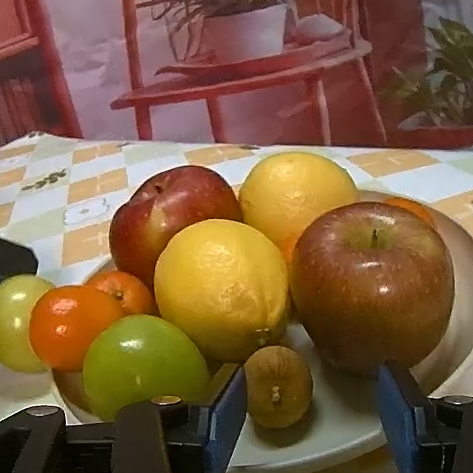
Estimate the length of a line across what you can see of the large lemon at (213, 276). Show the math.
Physical span ~ 6.0 cm
Edges: (171, 239), (282, 337)
Apparent span = sqrt((282 - 171)**2 + (337 - 239)**2) = 148 px
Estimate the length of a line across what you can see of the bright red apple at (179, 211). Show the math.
Physical span ~ 6.6 cm
Edges: (114, 262), (222, 178)
Apparent span = sqrt((222 - 114)**2 + (262 - 178)**2) = 137 px
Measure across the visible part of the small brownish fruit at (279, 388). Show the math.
Physical span ~ 3.0 cm
Edges: (275, 345), (284, 429)
Apparent span = sqrt((284 - 275)**2 + (429 - 345)**2) = 84 px
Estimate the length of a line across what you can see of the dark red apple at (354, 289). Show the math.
Physical span ~ 5.9 cm
Edges: (293, 302), (453, 270)
Apparent span = sqrt((453 - 293)**2 + (302 - 270)**2) = 163 px
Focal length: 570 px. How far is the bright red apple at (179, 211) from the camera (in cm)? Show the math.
Depth = focal length * physical span / apparent span = 570 * 6.6 / 137 = 27.5 cm
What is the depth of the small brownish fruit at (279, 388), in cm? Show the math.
Depth = focal length * physical span / apparent span = 570 * 3.0 / 84 = 20.4 cm
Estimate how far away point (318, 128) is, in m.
1.004
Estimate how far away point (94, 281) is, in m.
0.245
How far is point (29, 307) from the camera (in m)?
0.236
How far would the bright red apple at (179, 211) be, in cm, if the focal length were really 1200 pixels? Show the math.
Depth = focal length * physical span / apparent span = 1200 * 6.6 / 137 = 57.8 cm
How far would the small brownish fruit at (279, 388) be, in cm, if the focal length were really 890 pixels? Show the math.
Depth = focal length * physical span / apparent span = 890 * 3.0 / 84 = 31.8 cm
